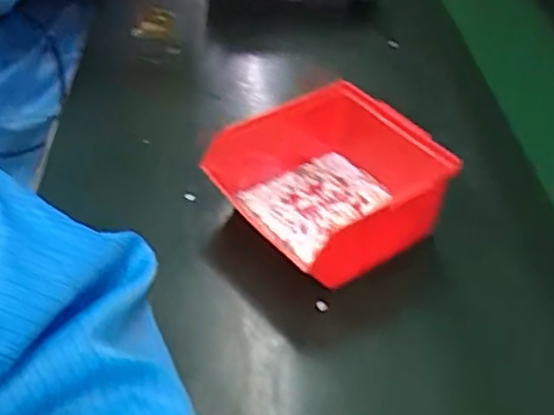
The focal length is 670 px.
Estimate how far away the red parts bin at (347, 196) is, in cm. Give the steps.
Edge pixels: (256, 114), (409, 248)
Actual size ≈ 14.4 cm
Size in the image = √((409 − 256)² + (248 − 114)²) = 203 px
Depth = focal length × actual size / size in the image = 670 × 14.4 / 203 = 47.5 cm
